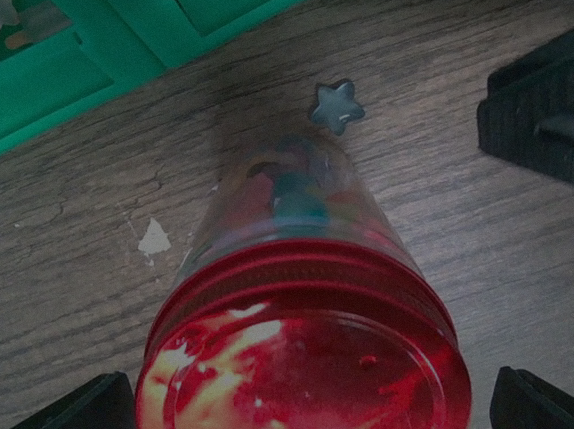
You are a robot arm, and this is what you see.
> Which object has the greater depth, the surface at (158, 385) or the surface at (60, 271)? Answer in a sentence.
The surface at (60, 271) is the more distant one.
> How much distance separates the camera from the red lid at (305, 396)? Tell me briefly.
Around 7.8 cm.
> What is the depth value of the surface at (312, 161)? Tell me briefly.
About 14.7 cm.
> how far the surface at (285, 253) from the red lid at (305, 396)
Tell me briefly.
Just about 2.6 cm.
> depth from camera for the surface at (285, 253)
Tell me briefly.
Roughly 8.0 cm from the viewpoint.
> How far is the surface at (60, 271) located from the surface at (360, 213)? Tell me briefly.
Best guess: 16.3 cm.
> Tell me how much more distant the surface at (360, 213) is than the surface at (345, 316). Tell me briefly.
Roughly 3.6 cm farther from the camera.
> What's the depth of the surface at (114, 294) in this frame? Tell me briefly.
Estimated at 21.6 cm.
